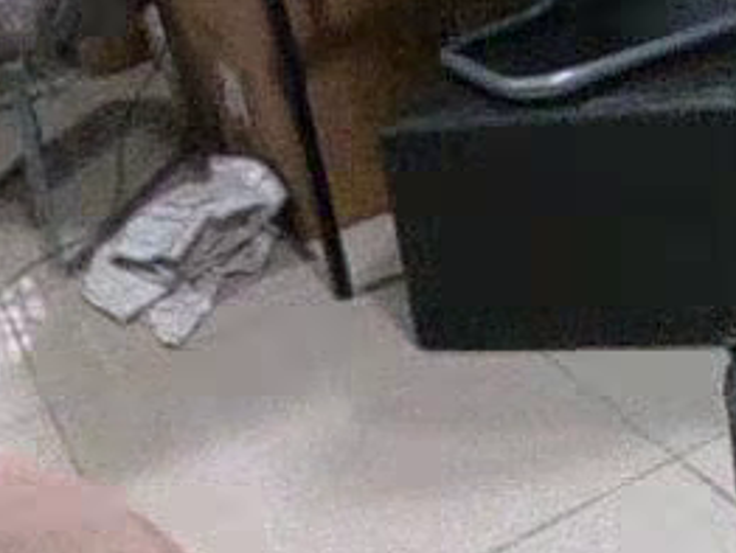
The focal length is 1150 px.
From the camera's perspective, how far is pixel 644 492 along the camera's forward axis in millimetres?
1119

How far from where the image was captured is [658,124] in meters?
1.133

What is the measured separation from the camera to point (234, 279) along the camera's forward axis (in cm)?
156.3

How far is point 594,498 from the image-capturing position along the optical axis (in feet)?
3.687

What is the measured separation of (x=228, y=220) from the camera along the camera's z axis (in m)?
1.537

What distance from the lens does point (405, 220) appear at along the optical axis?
4.142ft
